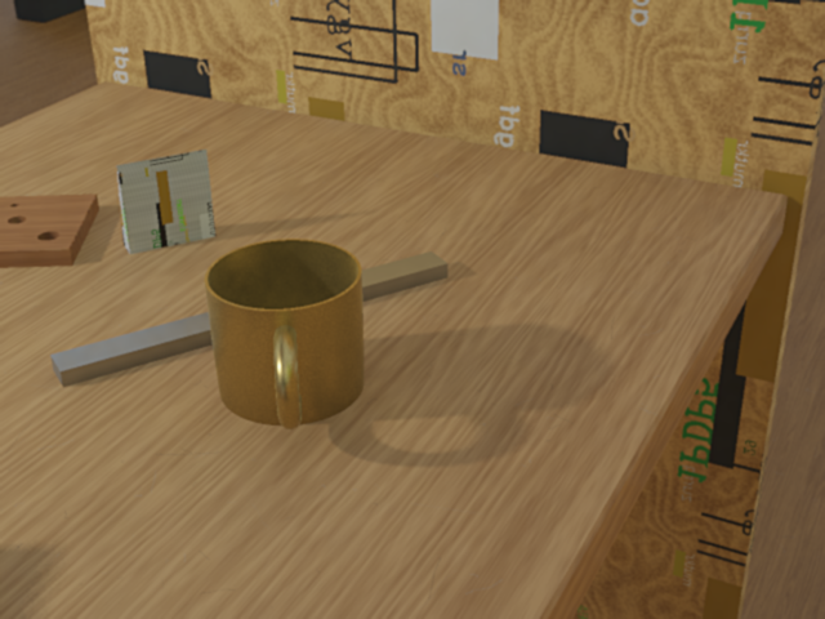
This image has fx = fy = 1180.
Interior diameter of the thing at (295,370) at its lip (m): 0.071
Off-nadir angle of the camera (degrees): 61
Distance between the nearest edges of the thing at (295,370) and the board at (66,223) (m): 0.159
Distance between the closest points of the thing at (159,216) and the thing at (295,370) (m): 0.145
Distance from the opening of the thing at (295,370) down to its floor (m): 0.056
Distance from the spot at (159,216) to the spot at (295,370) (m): 0.245
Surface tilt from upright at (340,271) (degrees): 0
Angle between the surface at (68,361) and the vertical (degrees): 89
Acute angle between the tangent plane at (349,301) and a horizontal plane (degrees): 90
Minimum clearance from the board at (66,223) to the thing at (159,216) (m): 0.025
